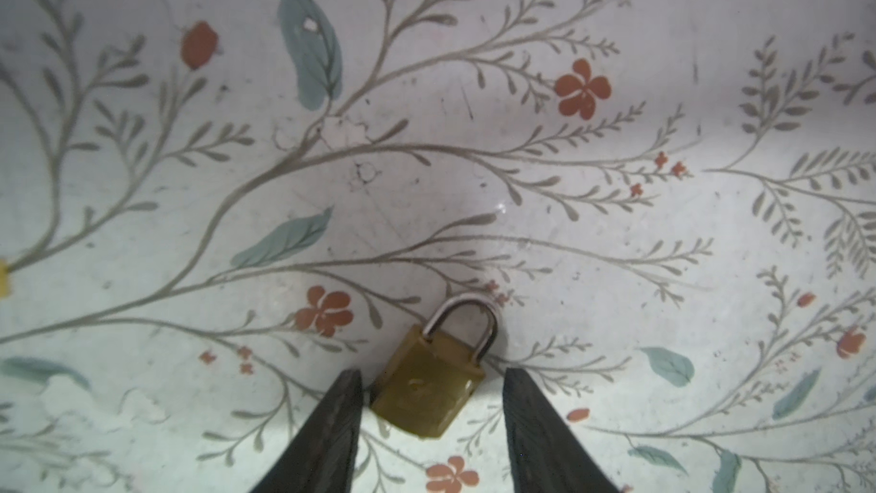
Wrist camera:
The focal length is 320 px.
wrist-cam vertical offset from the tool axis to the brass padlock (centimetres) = 0.4 up
